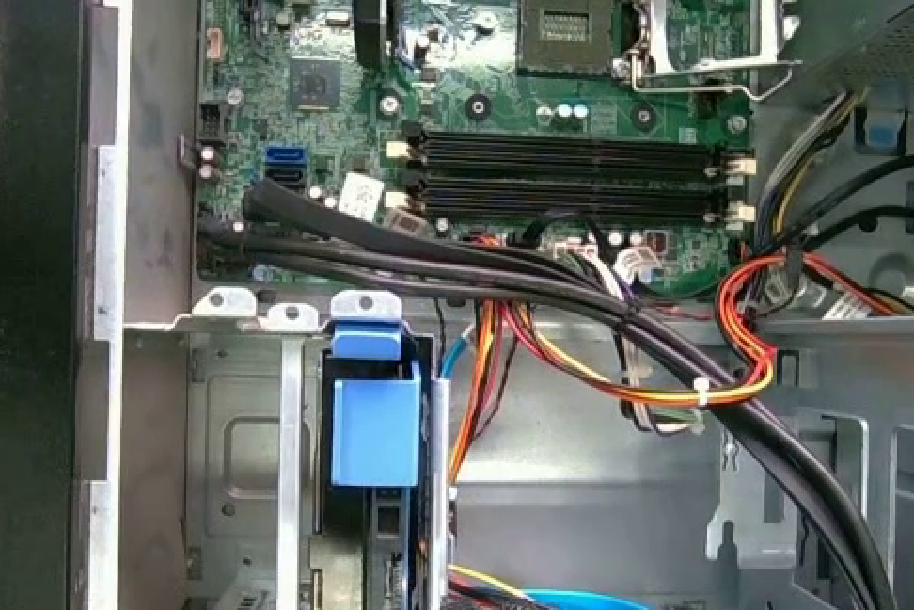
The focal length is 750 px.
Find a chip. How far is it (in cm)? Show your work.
Location: (565, 25)
Edges: (520, 26), (610, 30)
Size in the image = sqrt((610 - 520)^2 + (30 - 26)^2) = 90 px
True size ≈ 4.1 cm
Depth = focal length * true size / size in the image = 750 * 4.1 / 90 = 34.2 cm
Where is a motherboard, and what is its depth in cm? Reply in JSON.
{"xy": [418, 36], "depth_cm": 32.5}
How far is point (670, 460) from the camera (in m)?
0.36
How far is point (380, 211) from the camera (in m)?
0.31
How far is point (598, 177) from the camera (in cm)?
33.0
